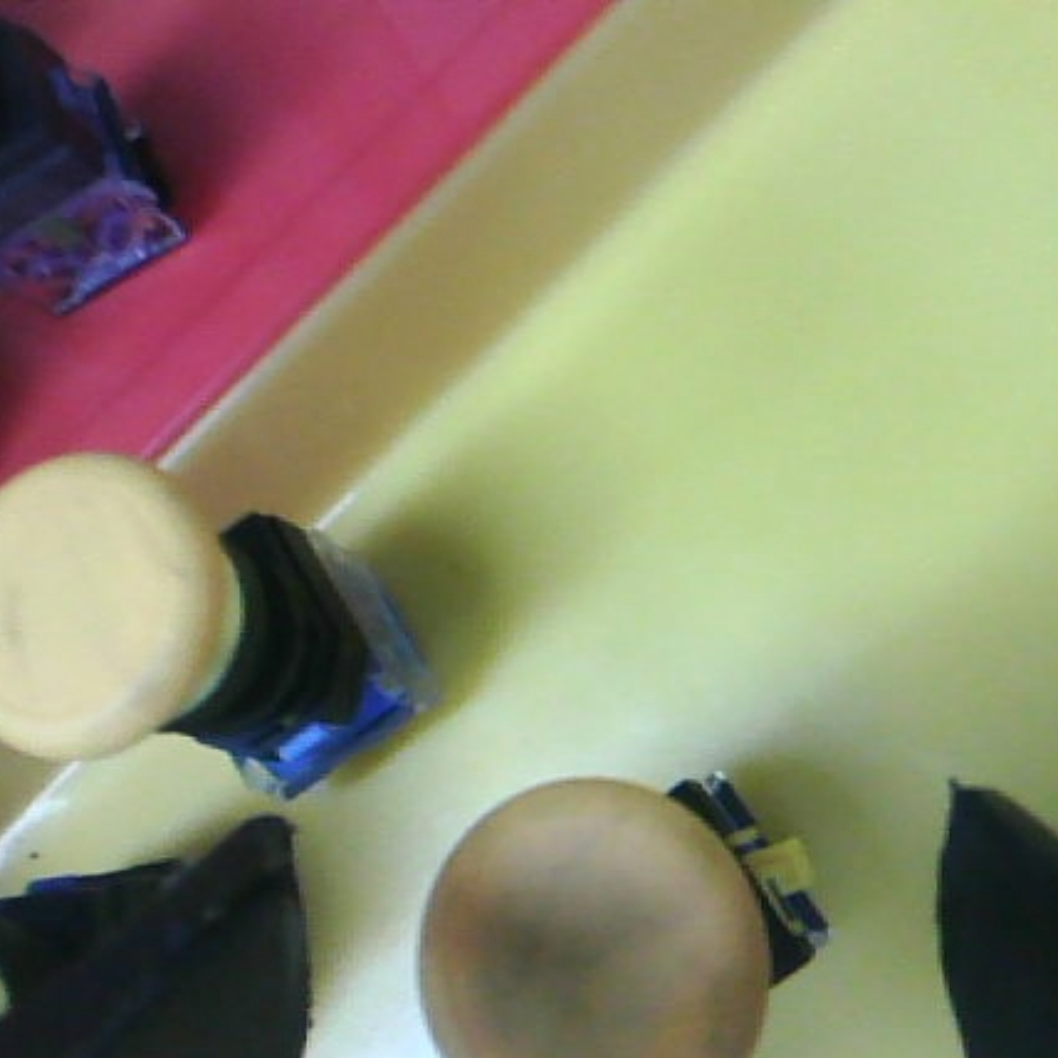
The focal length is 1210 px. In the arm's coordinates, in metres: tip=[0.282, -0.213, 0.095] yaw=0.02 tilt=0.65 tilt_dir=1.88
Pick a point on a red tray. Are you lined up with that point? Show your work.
Red tray: at (305, 124)
Spot straight below the gripper: (661, 897)
Error right in the image ≈ -0.081 m
Error up in the image ≈ 0.151 m
Image right, in the arm's axes = (cos(yaw), sin(yaw)) = (cos(0.02), sin(0.02)) = (1.000, 0.020)
Image up, in the arm's axes = (-sin(yaw), cos(yaw)) = (-0.020, 1.000)
Move = error right × image right + error up × image up = -0.081 × (1.000, 0.020) + 0.151 × (-0.020, 1.000) = (-0.084, 0.149) m
Goal = tip + move = (0.282, -0.213) + (-0.084, 0.149) = (0.198, -0.064) m
Length of the move = √((-0.084)² + 0.149²) = 0.171 m
Lined up (within 0.02 m)? 0.171 ≥ 0.02, so no
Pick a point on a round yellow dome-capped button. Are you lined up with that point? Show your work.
Round yellow dome-capped button: at (90, 604)
Spot straight below the gripper: (661, 897)
Error right in the image ≈ -0.068 m
Error up in the image ≈ 0.035 m
Image right, in the arm's axes = (cos(yaw), sin(yaw)) = (cos(0.02), sin(0.02)) = (1.000, 0.020)
Image up, in the arm's axes = (-sin(yaw), cos(yaw)) = (-0.020, 1.000)
Move = error right × image right + error up × image up = -0.068 × (1.000, 0.020) + 0.035 × (-0.020, 1.000) = (-0.069, 0.034) m
Goal = tip + move = (0.282, -0.213) + (-0.069, 0.034) = (0.213, -0.179) m
Length of the move = √((-0.069)² + 0.034²) = 0.077 m
Lined up (within 0.02 m)? 0.077 ≥ 0.02, so no
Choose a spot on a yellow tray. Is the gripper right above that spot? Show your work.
Yellow tray: at (876, 401)
Spot straight below the gripper: (661, 897)
Error right in the image ≈ 0.027 m
Error up in the image ≈ 0.080 m
Image right, in the arm's axes = (cos(yaw), sin(yaw)) = (cos(0.02), sin(0.02)) = (1.000, 0.020)
Image up, in the arm's axes = (-sin(yaw), cos(yaw)) = (-0.020, 1.000)
Move = error right × image right + error up × image up = 0.027 × (1.000, 0.020) + 0.080 × (-0.020, 1.000) = (0.025, 0.081) m
Goal = tip + move = (0.282, -0.213) + (0.025, 0.081) = (0.307, -0.132) m
Length of the move = √(0.025² + 0.081²) = 0.085 m
Lined up (within 0.02 m)? 0.085 ≥ 0.02, so no
